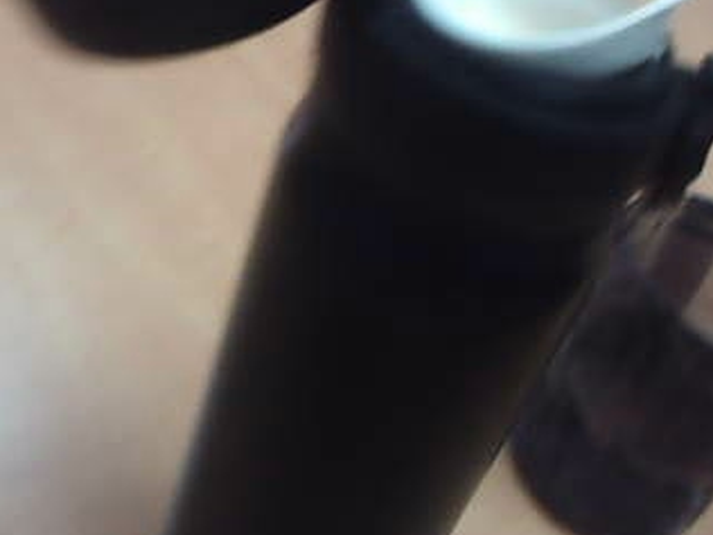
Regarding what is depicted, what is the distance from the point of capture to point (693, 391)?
303 mm

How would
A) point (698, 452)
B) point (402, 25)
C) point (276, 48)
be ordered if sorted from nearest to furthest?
point (402, 25)
point (698, 452)
point (276, 48)

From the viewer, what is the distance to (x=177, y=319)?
14.79 inches

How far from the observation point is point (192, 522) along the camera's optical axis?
234mm

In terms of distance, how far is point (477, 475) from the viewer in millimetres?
214

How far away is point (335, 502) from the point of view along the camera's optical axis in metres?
0.204

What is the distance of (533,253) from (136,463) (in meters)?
0.197

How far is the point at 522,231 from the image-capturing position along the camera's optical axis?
165 millimetres

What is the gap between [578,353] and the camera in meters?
0.322

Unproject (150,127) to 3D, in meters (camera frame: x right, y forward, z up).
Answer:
(-0.092, 0.453, 0.062)

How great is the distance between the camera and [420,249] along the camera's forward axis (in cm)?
16.5

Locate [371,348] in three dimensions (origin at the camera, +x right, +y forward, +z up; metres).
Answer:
(0.003, 0.177, -0.014)

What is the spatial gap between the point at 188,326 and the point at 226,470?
0.537ft

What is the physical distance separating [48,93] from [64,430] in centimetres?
18.2

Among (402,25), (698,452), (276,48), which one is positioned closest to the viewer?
(402,25)

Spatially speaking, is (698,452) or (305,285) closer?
(305,285)

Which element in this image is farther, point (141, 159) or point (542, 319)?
point (141, 159)

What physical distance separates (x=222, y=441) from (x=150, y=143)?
25.6 cm

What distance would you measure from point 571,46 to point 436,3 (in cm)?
2.2

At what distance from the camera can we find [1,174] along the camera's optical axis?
1.327ft

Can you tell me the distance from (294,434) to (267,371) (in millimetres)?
13

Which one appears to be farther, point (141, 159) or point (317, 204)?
point (141, 159)

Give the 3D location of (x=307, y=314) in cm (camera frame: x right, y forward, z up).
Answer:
(-0.9, 18.1, -0.8)
